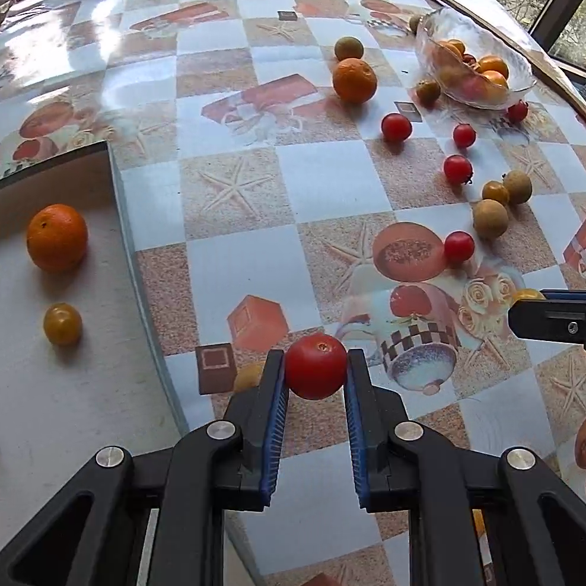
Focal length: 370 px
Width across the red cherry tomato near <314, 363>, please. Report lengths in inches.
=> 0.7 inches
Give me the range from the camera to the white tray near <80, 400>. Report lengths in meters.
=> 0.151 meters
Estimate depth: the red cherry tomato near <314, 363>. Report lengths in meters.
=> 0.105 meters
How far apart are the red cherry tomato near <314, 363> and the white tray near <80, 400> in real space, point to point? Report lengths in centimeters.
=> 13.5 centimeters
